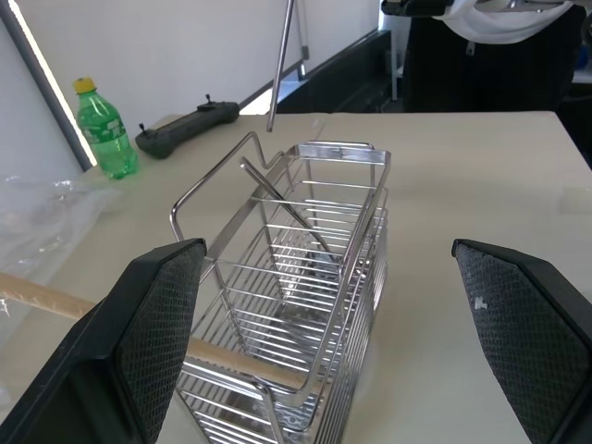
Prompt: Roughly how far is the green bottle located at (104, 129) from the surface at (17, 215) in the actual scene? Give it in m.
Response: ~0.181 m

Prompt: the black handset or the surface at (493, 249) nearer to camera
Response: the surface at (493, 249)

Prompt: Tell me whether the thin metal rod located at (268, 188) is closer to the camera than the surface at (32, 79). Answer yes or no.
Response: yes

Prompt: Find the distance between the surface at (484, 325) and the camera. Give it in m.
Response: ~0.088 m

